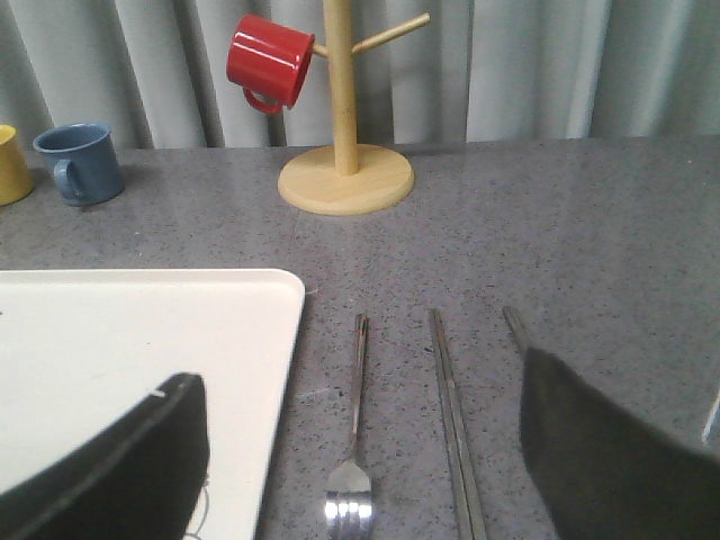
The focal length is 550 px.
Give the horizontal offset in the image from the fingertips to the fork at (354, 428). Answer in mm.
5mm left.
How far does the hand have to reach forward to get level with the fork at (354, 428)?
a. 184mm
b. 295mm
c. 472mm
a.
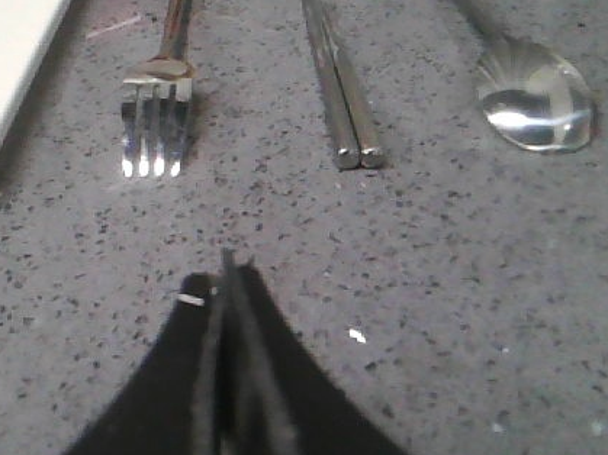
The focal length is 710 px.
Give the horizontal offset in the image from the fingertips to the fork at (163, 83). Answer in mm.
19mm left.
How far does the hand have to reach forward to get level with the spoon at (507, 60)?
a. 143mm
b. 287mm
a.
